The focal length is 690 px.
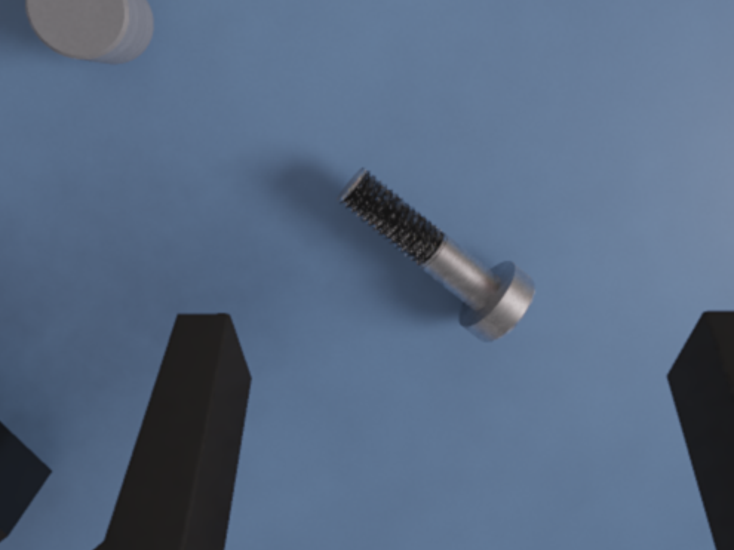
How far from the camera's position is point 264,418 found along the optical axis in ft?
0.56

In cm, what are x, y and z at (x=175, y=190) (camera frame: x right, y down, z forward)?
(-4.2, -1.9, 15.6)

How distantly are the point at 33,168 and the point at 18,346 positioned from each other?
41mm

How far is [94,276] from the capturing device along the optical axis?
0.16 metres

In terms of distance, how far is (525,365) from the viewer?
0.17m

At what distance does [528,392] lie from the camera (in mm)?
176

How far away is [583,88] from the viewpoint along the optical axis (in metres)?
0.16

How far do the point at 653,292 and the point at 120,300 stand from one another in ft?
0.43

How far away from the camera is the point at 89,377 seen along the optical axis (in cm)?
16.6

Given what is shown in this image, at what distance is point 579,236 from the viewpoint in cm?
16.7

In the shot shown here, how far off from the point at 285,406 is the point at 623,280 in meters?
0.09

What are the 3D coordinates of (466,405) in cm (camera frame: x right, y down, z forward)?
(2.6, 3.3, 17.6)

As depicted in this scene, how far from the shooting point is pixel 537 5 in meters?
0.15

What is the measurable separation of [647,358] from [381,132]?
91 mm
